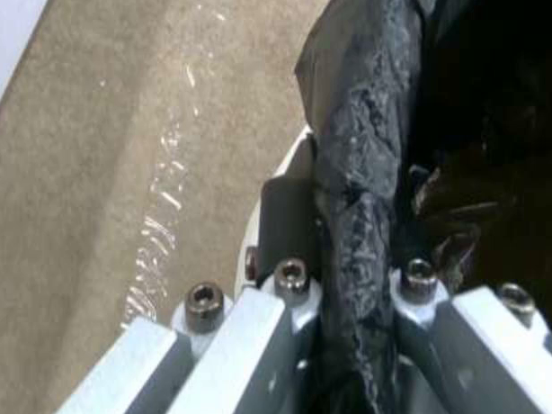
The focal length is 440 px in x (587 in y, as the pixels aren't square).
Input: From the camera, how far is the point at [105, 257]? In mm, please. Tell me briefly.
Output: Estimated at 473 mm.
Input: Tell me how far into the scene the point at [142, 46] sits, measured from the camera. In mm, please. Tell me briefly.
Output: Close to 567 mm.
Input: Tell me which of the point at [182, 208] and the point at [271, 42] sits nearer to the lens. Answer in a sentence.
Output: It looks like the point at [182, 208] is nearer.
